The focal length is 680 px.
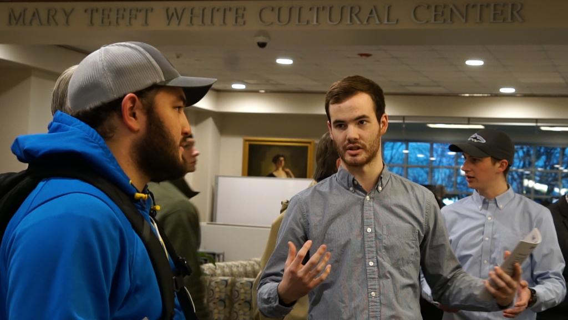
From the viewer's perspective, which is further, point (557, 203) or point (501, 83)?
point (501, 83)

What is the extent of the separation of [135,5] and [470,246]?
14.6ft

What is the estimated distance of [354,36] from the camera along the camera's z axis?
613 centimetres

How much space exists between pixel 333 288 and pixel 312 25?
4338 mm

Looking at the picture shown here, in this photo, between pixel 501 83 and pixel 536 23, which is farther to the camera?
pixel 501 83

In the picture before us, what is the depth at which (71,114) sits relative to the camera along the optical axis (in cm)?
126

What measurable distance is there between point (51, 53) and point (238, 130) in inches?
222

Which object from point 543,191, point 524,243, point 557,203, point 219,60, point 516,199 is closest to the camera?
point 524,243

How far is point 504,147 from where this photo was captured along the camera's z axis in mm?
3057

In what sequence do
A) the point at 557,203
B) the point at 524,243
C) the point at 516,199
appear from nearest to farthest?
the point at 524,243 → the point at 516,199 → the point at 557,203

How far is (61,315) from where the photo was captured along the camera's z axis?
972 mm

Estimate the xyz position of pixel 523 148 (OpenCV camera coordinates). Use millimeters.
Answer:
(4254, -202, 12070)

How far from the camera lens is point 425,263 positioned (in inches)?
78.5

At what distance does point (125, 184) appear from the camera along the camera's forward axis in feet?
3.87

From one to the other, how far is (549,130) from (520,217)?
9.84 m

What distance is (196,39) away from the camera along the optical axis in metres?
6.53

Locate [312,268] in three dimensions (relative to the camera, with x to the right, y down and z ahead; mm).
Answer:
(67, 259, 1626)

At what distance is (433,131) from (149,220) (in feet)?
37.8

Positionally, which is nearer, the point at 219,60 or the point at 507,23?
the point at 507,23

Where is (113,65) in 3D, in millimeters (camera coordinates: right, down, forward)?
(-305, -170, 1222)

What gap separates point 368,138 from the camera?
201 cm

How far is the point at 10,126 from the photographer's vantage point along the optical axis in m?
8.79

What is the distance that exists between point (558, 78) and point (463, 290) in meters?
8.61
